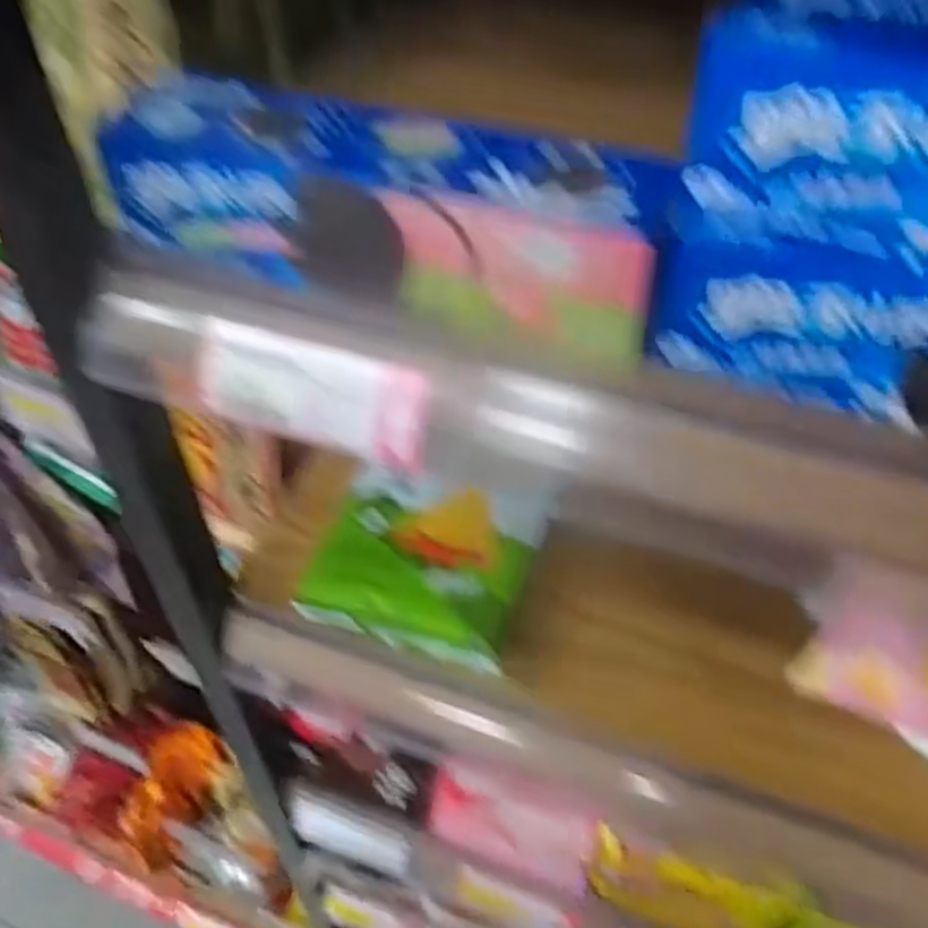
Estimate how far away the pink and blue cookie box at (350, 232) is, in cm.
31.9
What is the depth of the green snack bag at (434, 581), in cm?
50.7
